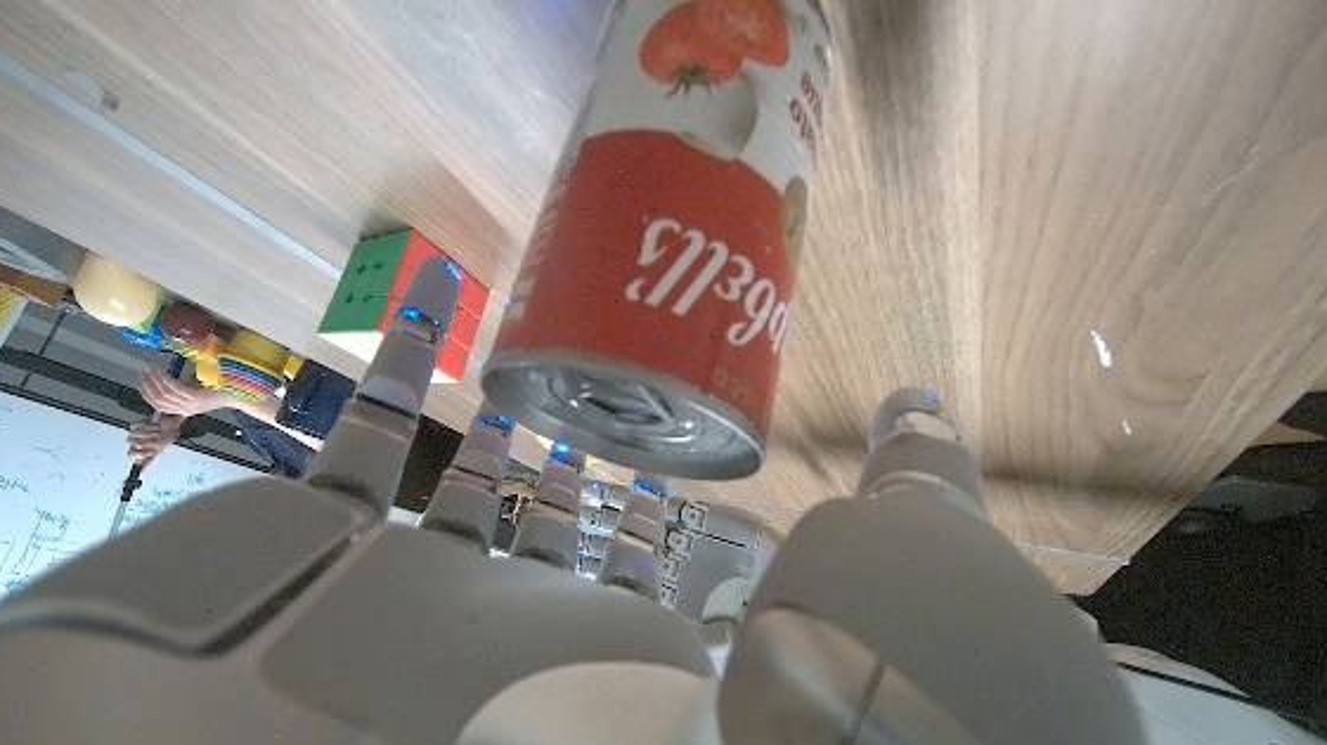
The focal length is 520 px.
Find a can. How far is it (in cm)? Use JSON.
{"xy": [635, 358], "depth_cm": 9.2}
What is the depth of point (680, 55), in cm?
10.9
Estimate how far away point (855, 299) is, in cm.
22.5
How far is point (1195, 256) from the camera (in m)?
0.16
